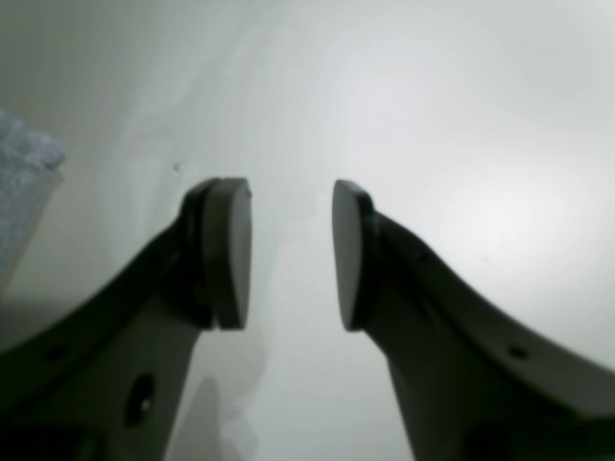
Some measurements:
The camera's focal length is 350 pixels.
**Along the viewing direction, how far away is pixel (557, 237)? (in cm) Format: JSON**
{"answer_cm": 27}

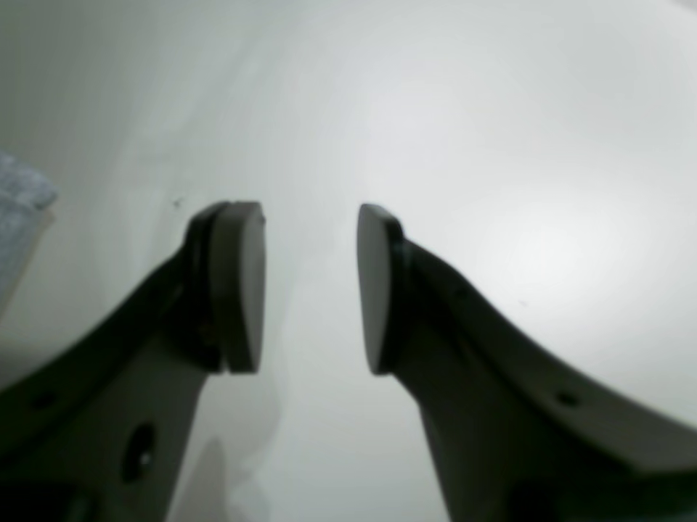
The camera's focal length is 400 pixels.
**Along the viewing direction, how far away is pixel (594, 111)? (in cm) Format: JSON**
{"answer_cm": 31}

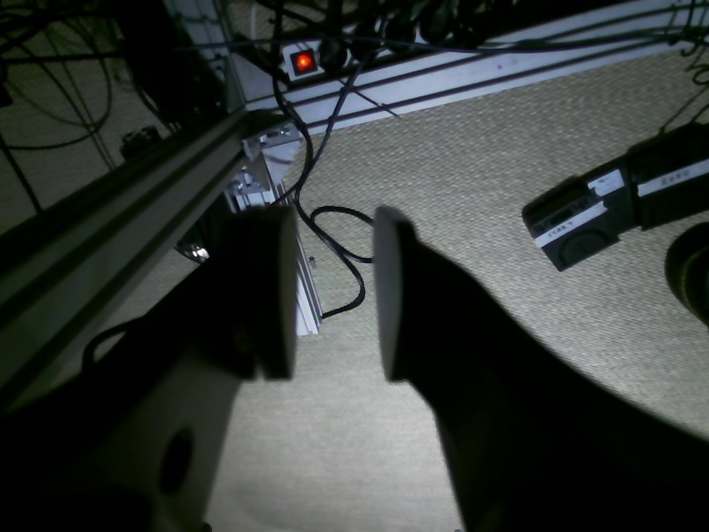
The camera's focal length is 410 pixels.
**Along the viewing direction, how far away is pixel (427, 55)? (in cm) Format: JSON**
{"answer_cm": 52}

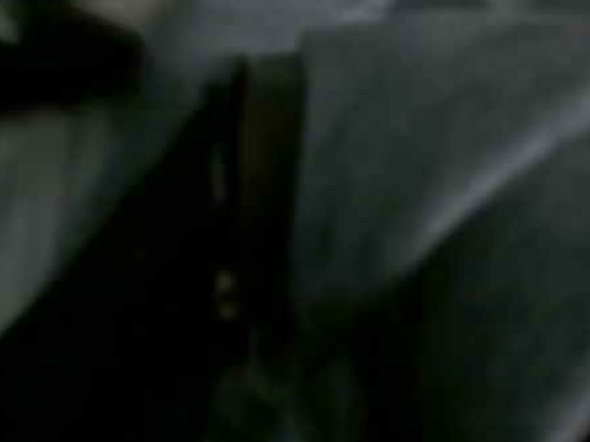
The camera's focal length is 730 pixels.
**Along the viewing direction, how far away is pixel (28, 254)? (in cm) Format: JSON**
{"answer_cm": 26}

